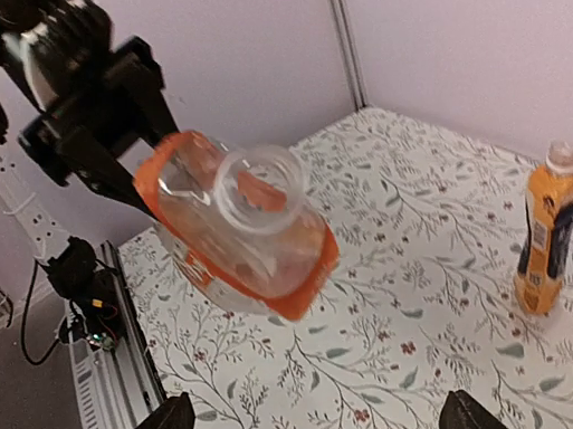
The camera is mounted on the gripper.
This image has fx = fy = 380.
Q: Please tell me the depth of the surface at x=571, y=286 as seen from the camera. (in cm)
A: 37.8 cm
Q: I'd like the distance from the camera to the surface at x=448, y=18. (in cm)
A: 60.7 cm
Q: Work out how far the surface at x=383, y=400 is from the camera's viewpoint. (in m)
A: 0.361 m
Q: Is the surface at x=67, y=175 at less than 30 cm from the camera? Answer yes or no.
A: yes
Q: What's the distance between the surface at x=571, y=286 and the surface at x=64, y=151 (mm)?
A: 531 mm
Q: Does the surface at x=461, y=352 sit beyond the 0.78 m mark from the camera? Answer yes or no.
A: no
